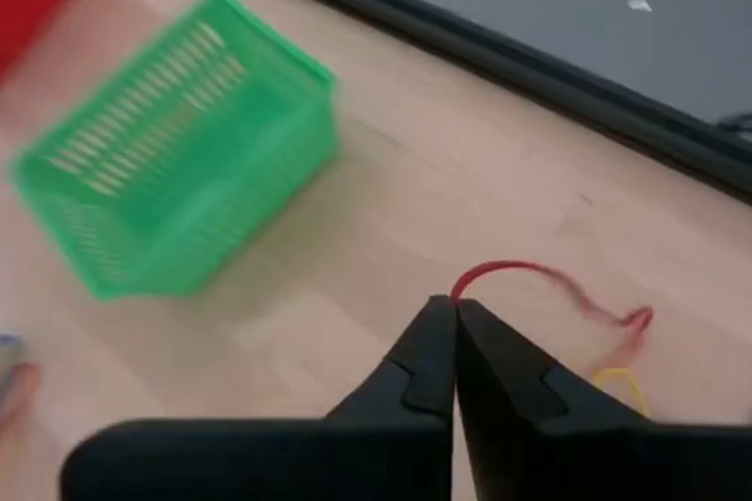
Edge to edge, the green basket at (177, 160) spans 15.0 centimeters.
